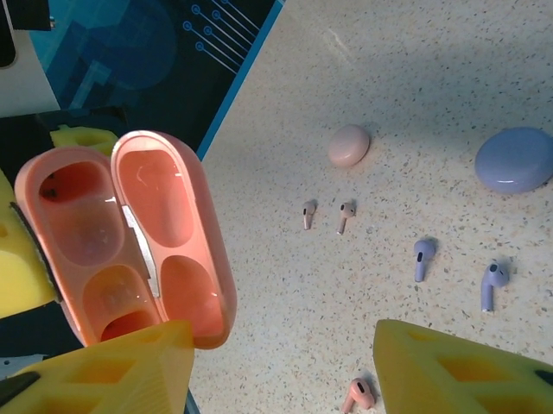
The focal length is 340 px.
Suppose the arm on whichever side of the frame is closer handles the coral charging case at pixel 130,233. Is that the left-side arm?
yes
If one arm comes in from the left edge of the photo and another from the right, which arm is farther from the shut purple case at pixel 514,159, left or right?
left
